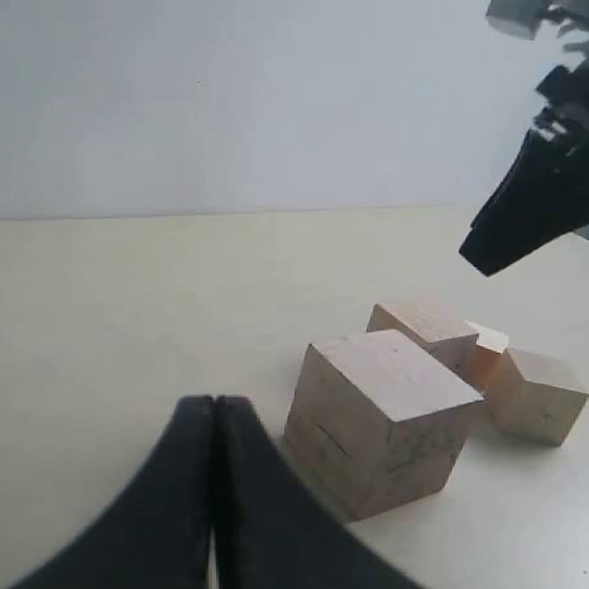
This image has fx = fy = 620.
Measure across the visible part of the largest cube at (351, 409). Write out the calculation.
Real span: about 12.0 cm
Edge pixels: (300, 370), (445, 482)
Span in pixels = sqrt((445 - 300)^2 + (482 - 370)^2) = 183 px
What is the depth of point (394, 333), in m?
0.435
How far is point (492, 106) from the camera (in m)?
0.966
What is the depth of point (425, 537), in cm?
37.6
